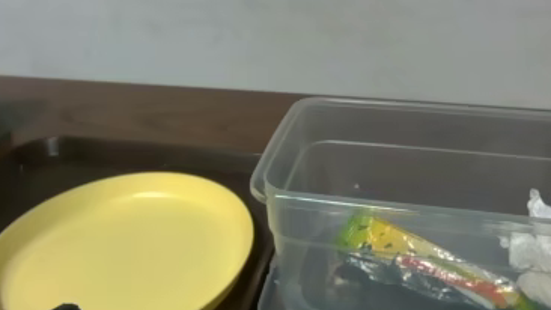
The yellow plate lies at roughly 36.5 cm from the camera.
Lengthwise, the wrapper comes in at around 10.6 cm.
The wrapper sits 27.8 cm from the camera.
